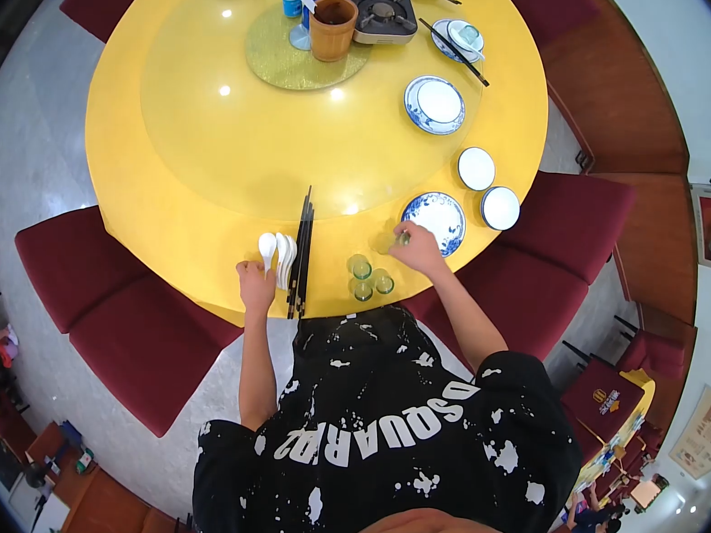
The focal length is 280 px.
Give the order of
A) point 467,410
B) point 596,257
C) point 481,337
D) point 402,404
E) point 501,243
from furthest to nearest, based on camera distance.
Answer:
point 501,243 → point 596,257 → point 481,337 → point 402,404 → point 467,410

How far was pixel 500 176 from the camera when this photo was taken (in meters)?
0.671

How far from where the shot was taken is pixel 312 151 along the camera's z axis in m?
0.613

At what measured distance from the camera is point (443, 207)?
2.143 ft

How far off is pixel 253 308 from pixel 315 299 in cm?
18.2

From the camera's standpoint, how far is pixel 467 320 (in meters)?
0.466

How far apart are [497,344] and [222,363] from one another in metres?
1.653

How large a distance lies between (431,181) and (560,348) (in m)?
2.127

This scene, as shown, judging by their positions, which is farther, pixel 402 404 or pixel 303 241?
pixel 303 241

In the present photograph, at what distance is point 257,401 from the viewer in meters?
0.446

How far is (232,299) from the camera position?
68.3cm

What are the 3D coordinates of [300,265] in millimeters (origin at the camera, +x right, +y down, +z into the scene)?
(-132, -3, 666)

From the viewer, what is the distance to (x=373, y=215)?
664 millimetres

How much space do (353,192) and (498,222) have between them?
1.224 feet

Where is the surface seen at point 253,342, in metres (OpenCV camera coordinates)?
(-0.203, 0.150, 0.517)

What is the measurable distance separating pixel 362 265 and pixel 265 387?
342 mm

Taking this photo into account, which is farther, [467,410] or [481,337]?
[481,337]

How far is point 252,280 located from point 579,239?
86.0cm

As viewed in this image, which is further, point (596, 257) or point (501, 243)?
point (501, 243)

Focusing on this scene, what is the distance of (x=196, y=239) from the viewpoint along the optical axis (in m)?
0.624

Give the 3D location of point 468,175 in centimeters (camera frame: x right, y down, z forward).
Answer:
(28.0, -22.5, 63.3)

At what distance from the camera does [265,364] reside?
505mm

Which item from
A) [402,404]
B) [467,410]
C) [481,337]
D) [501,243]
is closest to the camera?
[467,410]
